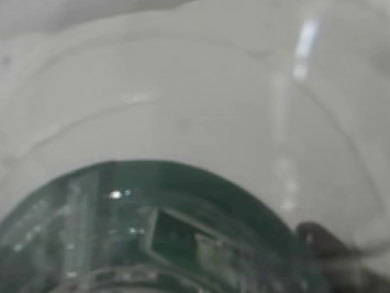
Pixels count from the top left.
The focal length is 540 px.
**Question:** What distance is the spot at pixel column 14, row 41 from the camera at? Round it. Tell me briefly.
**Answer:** It's roughly 28cm from the lens.

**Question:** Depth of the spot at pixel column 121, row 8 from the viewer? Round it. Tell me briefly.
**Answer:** Approximately 34cm.

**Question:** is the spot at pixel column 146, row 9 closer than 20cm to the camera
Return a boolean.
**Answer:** False

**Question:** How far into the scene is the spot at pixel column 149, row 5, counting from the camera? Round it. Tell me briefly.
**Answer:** 35cm from the camera.

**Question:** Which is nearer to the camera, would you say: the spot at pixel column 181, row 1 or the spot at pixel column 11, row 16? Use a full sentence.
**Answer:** The nearer one is the spot at pixel column 11, row 16.

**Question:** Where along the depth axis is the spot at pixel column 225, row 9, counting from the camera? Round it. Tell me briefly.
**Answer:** About 36cm from the camera.

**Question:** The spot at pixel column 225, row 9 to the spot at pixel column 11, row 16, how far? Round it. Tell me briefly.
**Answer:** approx 14cm

